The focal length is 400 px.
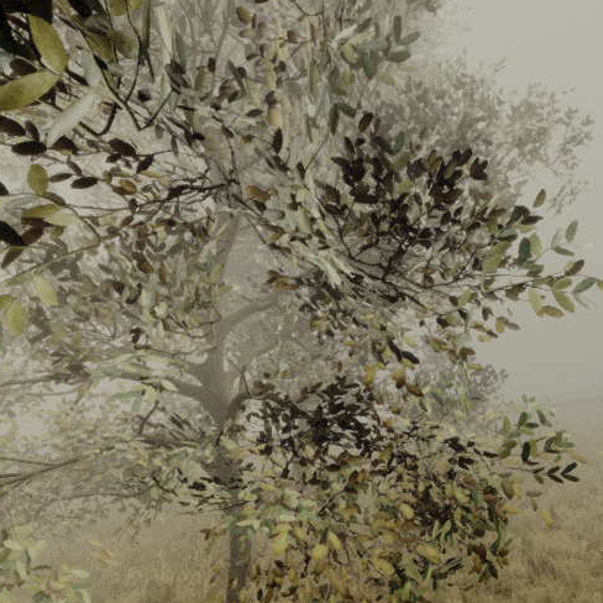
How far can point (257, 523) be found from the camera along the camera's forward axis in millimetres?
3275

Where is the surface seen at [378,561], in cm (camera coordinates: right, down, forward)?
(66, 220, 322)

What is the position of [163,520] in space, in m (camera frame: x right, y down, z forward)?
(-3.74, 6.08, 11.19)

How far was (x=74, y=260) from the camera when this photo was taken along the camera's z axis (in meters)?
4.39

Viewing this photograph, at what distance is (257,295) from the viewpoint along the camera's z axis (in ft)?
34.5

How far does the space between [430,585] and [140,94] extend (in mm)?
7754

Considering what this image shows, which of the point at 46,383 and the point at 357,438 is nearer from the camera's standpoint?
the point at 357,438

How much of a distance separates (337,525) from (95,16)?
370 centimetres

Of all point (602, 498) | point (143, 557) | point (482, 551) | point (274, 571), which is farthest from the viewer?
point (602, 498)

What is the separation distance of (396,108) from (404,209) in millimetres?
3548

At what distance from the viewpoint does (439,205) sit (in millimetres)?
2350

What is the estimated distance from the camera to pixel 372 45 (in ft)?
7.25

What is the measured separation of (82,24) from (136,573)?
967 cm

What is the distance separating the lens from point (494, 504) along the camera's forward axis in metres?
3.47

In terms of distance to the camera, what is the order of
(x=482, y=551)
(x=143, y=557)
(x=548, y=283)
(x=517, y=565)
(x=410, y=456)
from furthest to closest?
(x=143, y=557) > (x=517, y=565) > (x=410, y=456) > (x=482, y=551) > (x=548, y=283)

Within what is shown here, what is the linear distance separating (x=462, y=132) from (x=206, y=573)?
27.1ft

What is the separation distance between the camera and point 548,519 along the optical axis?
2905mm

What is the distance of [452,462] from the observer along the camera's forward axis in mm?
3846

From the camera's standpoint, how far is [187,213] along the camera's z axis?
427 centimetres

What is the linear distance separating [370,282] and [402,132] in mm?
1039

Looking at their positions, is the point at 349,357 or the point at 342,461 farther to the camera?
the point at 349,357

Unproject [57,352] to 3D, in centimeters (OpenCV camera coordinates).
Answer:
(-270, 58, 472)
